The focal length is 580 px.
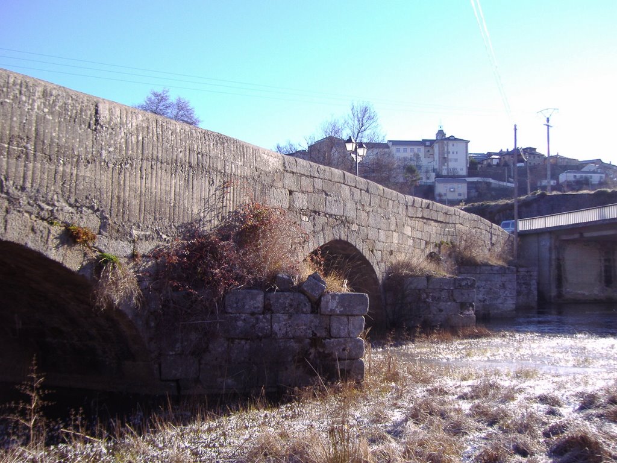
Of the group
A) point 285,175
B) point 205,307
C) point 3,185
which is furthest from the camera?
point 285,175

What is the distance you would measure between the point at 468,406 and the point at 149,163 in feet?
12.7

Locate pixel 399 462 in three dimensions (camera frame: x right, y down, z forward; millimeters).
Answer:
(574, 1458, 3670)

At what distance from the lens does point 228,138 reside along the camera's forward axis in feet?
23.4

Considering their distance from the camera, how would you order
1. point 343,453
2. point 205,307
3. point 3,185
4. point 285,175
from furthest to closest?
point 285,175, point 205,307, point 3,185, point 343,453

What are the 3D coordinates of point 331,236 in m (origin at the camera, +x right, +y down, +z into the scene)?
(0.36, 0.07, 9.21)

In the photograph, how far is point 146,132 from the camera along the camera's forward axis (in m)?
5.97

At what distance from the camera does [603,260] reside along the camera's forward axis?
78.7 ft

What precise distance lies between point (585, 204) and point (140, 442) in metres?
37.6

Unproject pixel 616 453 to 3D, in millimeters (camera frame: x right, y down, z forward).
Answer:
(1970, 1419, 3707)

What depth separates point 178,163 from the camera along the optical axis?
6.31m

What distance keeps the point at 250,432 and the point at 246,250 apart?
242 cm

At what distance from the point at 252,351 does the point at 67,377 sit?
7.51 ft

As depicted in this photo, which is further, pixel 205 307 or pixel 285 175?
pixel 285 175

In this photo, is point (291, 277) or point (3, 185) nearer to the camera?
point (3, 185)

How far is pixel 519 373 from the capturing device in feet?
21.9

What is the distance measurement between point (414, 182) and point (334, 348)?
36.5 metres

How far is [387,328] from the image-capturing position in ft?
38.2

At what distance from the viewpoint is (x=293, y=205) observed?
27.2 feet

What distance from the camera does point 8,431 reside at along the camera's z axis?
4.80 m

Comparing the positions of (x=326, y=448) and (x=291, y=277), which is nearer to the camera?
(x=326, y=448)

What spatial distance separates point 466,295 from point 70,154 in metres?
8.59

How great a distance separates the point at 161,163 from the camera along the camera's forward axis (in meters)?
6.11
